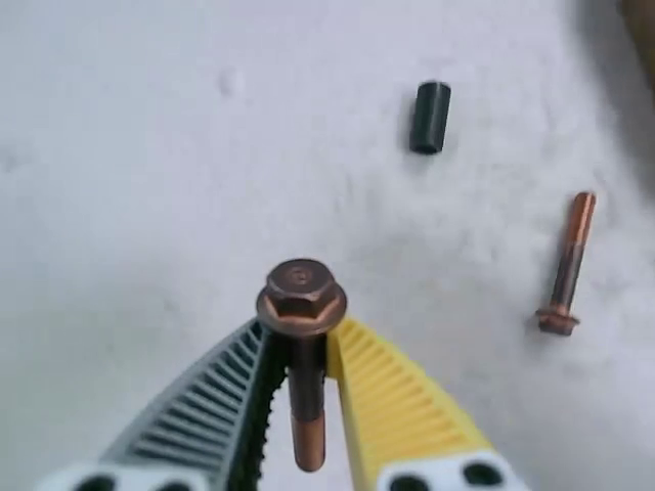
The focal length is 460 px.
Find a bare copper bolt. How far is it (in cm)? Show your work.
Location: (556, 319)
Edge pixels: (555, 333), (573, 201)
Apparent size = √((573 − 555)² + (333 − 201)²) = 133 px
Physical size ≈ 7.2 cm
Distance from the camera = focal length × physical size ÷ apparent size = 460 × 7.2 ÷ 133 = 24.9 cm
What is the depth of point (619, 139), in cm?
25.1
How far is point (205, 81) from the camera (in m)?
0.281
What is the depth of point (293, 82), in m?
0.275
